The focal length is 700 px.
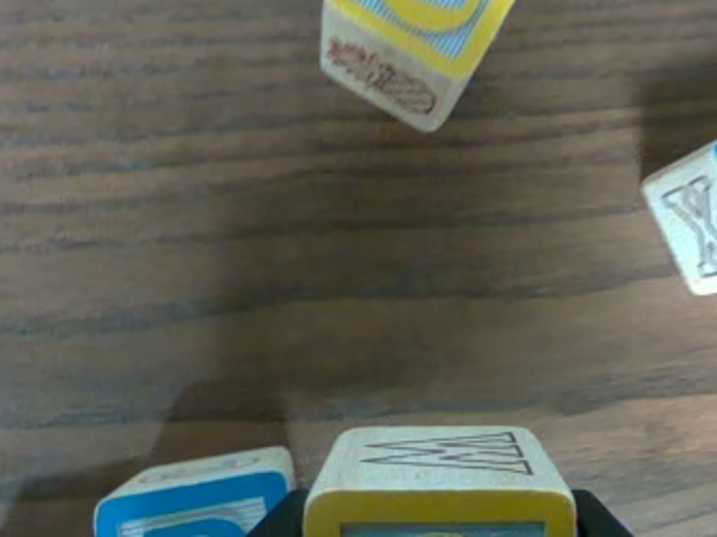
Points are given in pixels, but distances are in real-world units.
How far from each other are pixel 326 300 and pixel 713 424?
93 millimetres

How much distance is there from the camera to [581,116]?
0.16 metres

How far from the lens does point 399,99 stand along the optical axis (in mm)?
144

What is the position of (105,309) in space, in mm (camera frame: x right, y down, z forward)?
(-50, 8, 144)

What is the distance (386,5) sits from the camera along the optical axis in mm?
126

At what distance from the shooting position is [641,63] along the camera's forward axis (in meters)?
0.16

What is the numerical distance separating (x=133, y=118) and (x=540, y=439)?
11.0 cm

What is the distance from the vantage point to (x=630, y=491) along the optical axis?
0.15 metres

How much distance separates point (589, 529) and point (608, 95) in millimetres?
114

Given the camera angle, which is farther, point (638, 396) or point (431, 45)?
point (638, 396)

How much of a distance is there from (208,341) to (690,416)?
0.353 feet

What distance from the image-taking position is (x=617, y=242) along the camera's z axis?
0.508 feet

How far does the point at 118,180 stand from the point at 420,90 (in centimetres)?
6.4

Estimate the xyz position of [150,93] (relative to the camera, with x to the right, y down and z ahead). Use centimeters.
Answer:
(-4.3, -3.7, 15.1)

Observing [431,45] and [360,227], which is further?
[360,227]

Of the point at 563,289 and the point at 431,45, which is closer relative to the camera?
the point at 431,45

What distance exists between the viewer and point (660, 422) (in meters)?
0.15

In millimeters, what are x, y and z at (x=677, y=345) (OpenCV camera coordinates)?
(73, 18, 153)

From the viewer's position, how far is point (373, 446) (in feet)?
0.32

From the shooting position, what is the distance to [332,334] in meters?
0.15
